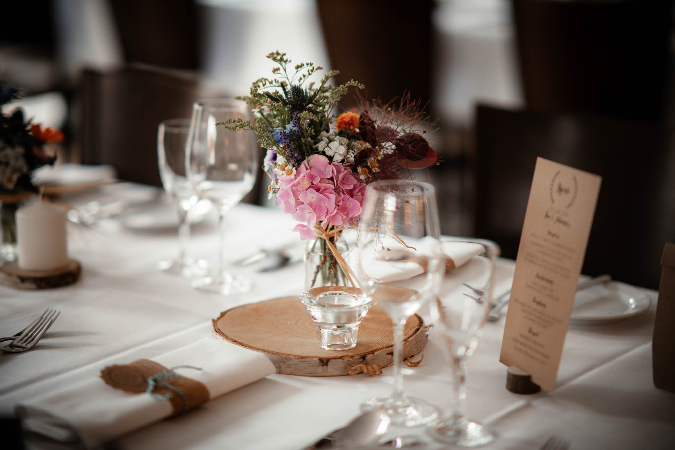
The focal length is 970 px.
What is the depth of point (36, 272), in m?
1.166
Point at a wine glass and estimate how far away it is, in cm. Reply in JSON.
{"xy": [383, 257], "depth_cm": 84.3}
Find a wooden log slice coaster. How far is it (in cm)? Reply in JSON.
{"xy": [302, 341], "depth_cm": 97.2}
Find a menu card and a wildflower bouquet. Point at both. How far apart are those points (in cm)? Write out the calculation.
Menu card: at (548, 269), depth ~ 87.1 cm
Wildflower bouquet: at (329, 146), depth ~ 94.8 cm
Offset in the image plane ~ 22.9 cm
Depth offset = 94.8 - 87.1 = 7.7 cm
Distance = sqrt(offset in the image plane**2 + depth offset**2) = sqrt(22.9**2 + 7.7**2) = 24.2 cm
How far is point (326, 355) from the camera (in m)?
0.930
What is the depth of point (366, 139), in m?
0.954
